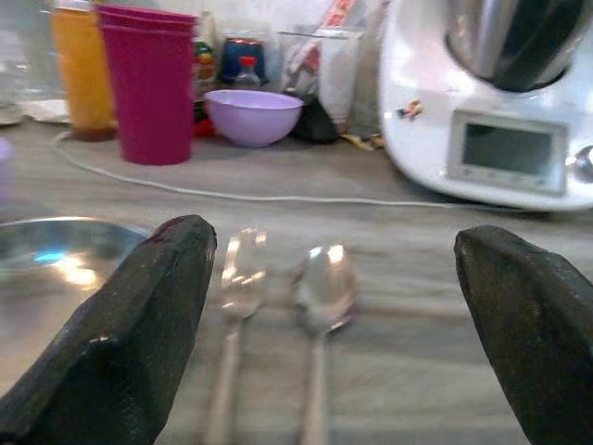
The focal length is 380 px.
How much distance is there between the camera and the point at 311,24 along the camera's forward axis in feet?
2.055

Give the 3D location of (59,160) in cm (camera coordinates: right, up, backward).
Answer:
(-26.8, 6.4, -42.3)

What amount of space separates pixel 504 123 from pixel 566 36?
9.9 cm

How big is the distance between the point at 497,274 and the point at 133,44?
0.411 metres

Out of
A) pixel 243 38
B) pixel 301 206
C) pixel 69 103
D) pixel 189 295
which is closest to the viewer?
pixel 189 295

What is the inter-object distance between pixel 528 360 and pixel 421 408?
138 millimetres

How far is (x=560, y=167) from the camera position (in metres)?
0.406

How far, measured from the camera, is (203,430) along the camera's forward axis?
0.165m

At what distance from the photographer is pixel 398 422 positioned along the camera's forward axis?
0.180 metres

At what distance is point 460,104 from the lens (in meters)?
0.439

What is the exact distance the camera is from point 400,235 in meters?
0.349

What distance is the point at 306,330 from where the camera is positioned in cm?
22.7

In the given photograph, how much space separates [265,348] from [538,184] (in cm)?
35.4

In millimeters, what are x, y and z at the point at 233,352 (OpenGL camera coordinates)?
(-35, -74, -205)

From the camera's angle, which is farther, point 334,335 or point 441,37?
point 441,37

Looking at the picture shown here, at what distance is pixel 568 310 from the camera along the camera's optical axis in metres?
0.062

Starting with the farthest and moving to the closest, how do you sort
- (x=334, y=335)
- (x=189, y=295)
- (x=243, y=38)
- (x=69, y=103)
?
(x=243, y=38), (x=69, y=103), (x=334, y=335), (x=189, y=295)

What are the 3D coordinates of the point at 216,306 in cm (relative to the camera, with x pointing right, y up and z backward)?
(-5.0, -5.5, -23.5)

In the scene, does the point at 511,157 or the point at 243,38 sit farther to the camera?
the point at 243,38

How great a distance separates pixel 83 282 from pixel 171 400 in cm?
18.4

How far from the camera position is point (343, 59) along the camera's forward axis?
1.989 ft

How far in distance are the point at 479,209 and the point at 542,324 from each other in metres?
0.396

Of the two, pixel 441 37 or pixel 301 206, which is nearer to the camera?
pixel 301 206
